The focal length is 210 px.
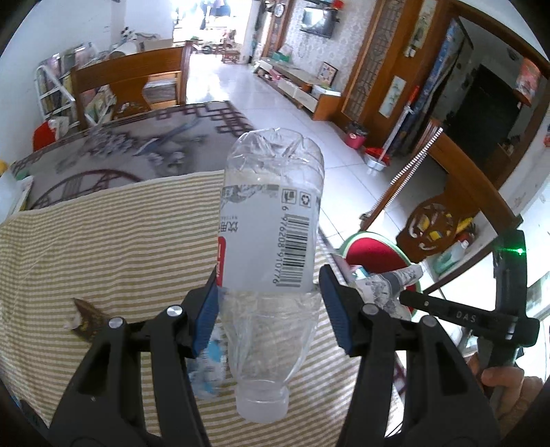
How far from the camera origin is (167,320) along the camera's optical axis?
6.7 cm

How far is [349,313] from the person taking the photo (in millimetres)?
74

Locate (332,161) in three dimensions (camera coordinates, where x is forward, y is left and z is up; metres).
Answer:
(1.885, -0.553, 0.505)

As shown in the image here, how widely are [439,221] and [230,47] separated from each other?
207.06 inches

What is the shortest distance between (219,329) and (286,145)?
0.202m

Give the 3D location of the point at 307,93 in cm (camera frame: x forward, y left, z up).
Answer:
(235.1, -43.4, 156.4)

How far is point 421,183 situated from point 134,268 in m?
2.715

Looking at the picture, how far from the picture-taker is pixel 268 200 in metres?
0.101

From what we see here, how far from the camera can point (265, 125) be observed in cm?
205.4

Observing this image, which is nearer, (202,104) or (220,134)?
(220,134)

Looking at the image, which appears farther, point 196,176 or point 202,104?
point 202,104

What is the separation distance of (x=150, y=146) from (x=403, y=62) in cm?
232.6

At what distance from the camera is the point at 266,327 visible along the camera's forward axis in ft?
0.322

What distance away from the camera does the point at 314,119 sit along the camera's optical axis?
2.387 metres

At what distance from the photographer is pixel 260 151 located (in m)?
0.110

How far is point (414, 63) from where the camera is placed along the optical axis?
51.26 inches

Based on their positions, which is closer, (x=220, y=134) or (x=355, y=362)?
(x=355, y=362)

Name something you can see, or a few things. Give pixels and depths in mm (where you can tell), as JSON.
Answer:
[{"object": "green-and-cream striped cloth", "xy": [102, 247], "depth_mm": 242}, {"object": "crumpled clear plastic water bottle", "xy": [272, 247]}, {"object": "blue-and-white wrapper", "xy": [210, 364], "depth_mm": 168}, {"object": "small brown scrap", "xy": [86, 316]}]
